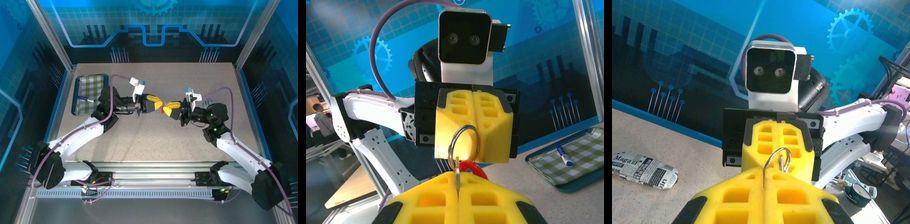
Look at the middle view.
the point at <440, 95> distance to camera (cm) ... 13
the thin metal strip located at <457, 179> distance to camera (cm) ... 8
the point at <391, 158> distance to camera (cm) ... 46
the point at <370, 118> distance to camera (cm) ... 38
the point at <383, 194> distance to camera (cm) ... 80
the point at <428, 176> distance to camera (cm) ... 82
